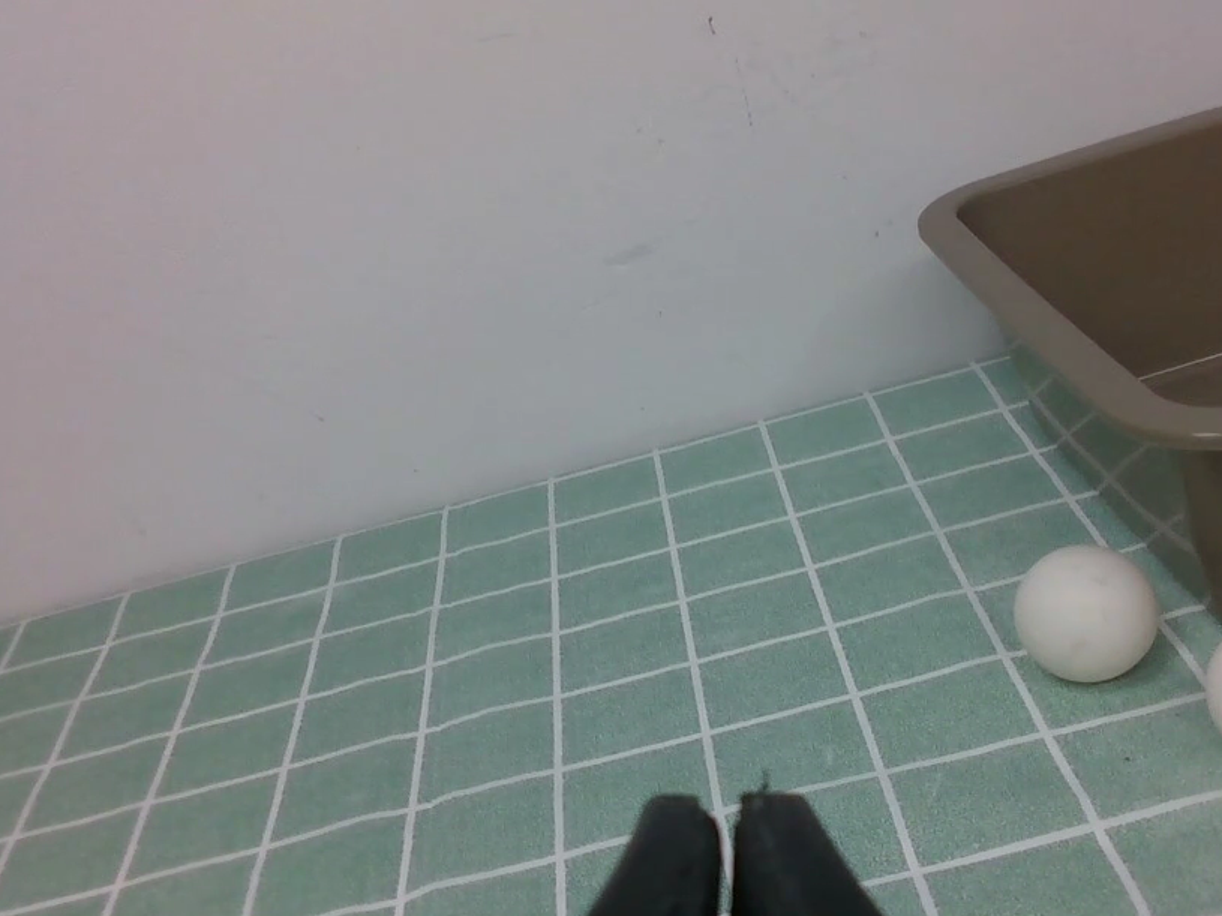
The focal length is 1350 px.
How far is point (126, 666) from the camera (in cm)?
54.6
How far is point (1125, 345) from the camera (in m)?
0.54
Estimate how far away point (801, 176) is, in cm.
55.1
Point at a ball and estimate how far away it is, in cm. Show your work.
Position in the image: (1086, 612)
Edges: (1035, 564), (1135, 663)
Span in the image = sqrt((1135 - 1035)**2 + (663 - 564)**2) = 141 px
Physical span ~ 3.9 cm
Depth = focal length * physical span / span in the image = 1350 * 3.9 / 141 = 37.3 cm
